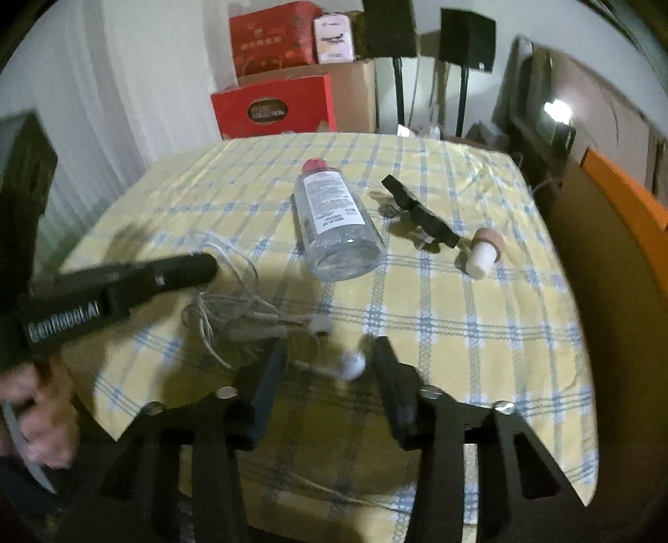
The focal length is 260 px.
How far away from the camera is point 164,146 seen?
0.395 meters

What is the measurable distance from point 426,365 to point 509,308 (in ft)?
0.228

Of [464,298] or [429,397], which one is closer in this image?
[429,397]

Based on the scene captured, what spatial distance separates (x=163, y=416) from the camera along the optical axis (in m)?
0.062

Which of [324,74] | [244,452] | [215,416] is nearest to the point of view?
[215,416]

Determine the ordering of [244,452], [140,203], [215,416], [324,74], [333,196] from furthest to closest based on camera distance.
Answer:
[324,74] → [140,203] → [333,196] → [244,452] → [215,416]

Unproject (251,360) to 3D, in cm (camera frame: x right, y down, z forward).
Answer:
(-4.1, 4.5, 12.9)

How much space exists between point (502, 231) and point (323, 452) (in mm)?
201

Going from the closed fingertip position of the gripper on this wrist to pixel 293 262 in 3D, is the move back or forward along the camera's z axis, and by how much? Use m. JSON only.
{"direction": "forward", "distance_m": 0.043}

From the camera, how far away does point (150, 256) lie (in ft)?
0.643

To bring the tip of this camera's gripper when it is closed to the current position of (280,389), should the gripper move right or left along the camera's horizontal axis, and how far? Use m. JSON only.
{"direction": "left", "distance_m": 0.025}

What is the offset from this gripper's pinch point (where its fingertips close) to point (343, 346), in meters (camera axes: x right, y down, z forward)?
(0.007, 0.000, 0.001)

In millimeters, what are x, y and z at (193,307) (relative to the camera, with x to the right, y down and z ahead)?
(-89, 20, 154)

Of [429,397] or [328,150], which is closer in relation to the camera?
[429,397]

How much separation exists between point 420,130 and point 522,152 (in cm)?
31.0

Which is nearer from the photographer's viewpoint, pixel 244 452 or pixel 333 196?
pixel 244 452

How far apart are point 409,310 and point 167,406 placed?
0.490 feet

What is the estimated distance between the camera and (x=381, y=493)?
8.0 centimetres

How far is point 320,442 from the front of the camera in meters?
0.099

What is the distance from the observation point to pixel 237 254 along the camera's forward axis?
0.183 m

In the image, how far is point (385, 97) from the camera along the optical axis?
797 mm

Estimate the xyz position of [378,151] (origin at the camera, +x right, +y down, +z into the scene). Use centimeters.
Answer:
(6.0, -14.7, 27.3)

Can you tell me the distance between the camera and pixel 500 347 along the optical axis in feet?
0.384

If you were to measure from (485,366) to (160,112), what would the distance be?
2.000 feet

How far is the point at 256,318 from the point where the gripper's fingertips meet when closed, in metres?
0.048

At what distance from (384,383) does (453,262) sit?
0.107 metres

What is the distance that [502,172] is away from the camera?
232mm
